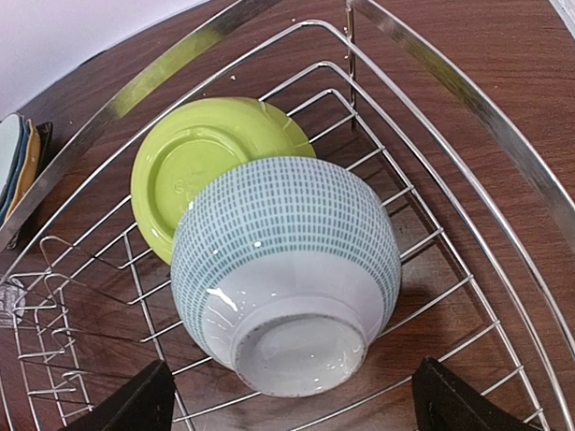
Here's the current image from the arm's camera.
[request] Which has the larger depth value, the spot at pixel column 183, row 25 or the spot at pixel column 469, row 50? Tell me briefly.
[reply] The spot at pixel column 183, row 25, by depth.
[request] If you measured from the camera, how much farther would the spot at pixel column 268, row 87 be than the spot at pixel column 245, row 56? Tell me briefly.
[reply] Something like 9.4cm.
[request] What is the depth value of the spot at pixel column 106, row 350? Tell me briefly.
[reply] 24.0cm, roughly.
[request] What's the depth to the spot at pixel column 270, row 269? Tell me briefly.
[reply] It's roughly 10.1cm from the lens.
[request] Range to the spot at pixel column 336, row 10? Tell me briefly.
[reply] Around 26.0cm.
